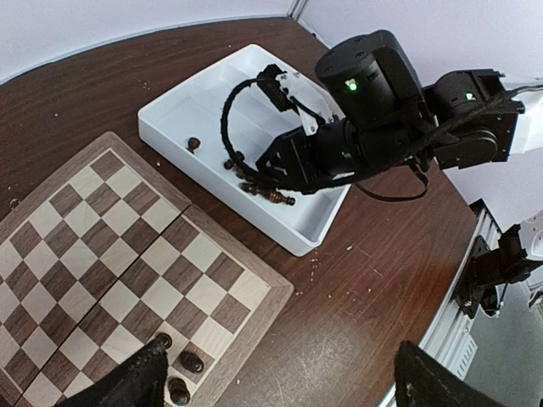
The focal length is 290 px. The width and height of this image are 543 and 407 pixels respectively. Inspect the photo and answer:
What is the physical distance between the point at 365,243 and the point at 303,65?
1.275 ft

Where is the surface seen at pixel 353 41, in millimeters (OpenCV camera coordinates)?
(60, -138, 199)

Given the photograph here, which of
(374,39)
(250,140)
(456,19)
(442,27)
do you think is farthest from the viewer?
(442,27)

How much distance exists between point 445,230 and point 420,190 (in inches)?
3.59

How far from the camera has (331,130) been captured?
0.898 feet

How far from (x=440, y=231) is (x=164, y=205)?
46.7cm

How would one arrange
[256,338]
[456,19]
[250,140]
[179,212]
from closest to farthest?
[256,338], [179,212], [250,140], [456,19]

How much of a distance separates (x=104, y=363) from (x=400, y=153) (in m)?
0.320

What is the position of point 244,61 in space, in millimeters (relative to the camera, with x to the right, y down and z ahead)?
(-61, -267, 458)

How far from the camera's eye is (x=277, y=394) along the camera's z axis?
26.3 centimetres

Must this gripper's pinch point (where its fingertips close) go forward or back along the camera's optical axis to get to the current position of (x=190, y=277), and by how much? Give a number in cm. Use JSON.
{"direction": "forward", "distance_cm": 17.1}

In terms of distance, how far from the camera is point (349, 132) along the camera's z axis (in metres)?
0.257

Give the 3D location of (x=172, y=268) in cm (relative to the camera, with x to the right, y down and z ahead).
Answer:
(-10.3, 5.5, 26.1)

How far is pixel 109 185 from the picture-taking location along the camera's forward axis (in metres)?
0.269

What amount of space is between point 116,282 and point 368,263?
31.4cm

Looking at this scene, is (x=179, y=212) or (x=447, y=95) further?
(x=179, y=212)

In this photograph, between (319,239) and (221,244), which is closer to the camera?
(221,244)

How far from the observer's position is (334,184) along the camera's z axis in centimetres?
29.8

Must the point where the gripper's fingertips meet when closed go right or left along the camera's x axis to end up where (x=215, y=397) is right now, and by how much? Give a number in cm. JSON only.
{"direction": "left", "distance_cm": 6.0}

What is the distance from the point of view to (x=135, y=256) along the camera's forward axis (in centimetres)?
25.1

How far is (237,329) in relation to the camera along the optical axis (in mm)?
259

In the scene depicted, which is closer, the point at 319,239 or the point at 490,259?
the point at 319,239

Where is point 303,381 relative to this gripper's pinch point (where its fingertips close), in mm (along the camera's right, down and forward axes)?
(26, 135, 186)

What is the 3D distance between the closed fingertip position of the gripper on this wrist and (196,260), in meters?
0.199

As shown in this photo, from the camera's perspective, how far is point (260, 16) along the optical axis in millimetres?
605

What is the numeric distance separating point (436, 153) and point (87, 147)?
0.359 metres

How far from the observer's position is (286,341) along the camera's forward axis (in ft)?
0.967
